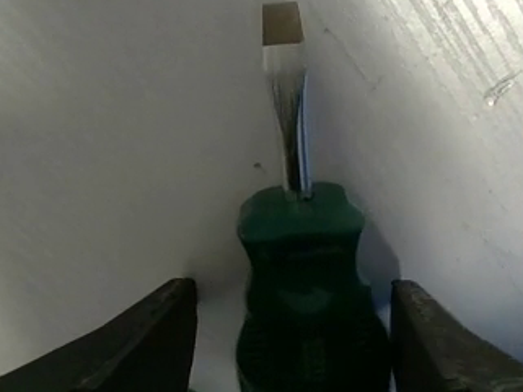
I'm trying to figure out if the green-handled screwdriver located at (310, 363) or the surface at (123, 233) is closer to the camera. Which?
The green-handled screwdriver located at (310, 363) is the nearer one.
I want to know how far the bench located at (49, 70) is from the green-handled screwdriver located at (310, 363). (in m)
Just about 0.075 metres.
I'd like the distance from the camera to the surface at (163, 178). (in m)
Its depth is about 0.138 metres.
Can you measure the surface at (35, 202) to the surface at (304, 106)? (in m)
About 0.061 metres.
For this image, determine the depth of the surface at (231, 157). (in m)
Maybe 0.135 metres.
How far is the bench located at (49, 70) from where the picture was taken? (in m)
The bench located at (49, 70) sits about 0.127 metres away.
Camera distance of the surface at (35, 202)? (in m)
Roughly 0.140 metres from the viewpoint.
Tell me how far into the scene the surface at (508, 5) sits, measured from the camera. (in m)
Somewhere near 0.120 metres.
